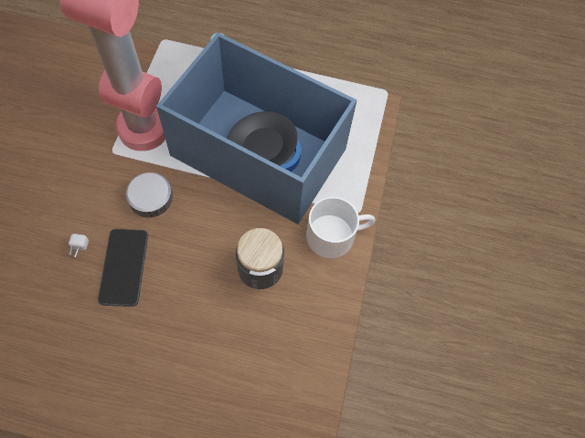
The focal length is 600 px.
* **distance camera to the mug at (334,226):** 115.7 cm.
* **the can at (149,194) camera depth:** 113.5 cm.
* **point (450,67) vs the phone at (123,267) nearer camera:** The phone at (123,267).
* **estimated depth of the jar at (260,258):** 101.8 cm.
